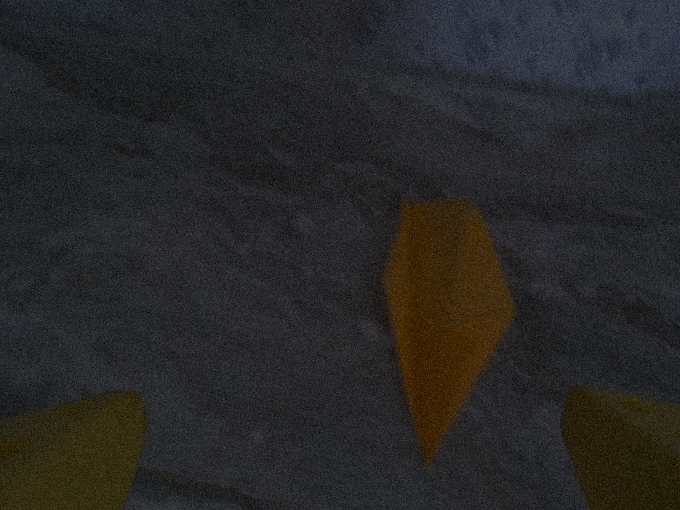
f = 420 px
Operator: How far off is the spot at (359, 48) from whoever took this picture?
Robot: About 42.6 centimeters
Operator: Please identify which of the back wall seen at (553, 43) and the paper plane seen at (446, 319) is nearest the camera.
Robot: The paper plane
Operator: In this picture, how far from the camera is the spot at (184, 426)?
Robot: About 29.8 centimeters
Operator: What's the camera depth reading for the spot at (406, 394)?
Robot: About 31.2 centimeters
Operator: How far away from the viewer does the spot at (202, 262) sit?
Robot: About 34.3 centimeters
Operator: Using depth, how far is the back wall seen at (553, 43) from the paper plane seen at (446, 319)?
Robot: About 29.4 centimeters
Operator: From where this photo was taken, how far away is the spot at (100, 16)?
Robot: About 42.9 centimeters
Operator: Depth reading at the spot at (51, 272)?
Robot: About 33.2 centimeters
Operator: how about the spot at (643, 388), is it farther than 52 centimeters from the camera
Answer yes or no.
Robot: No
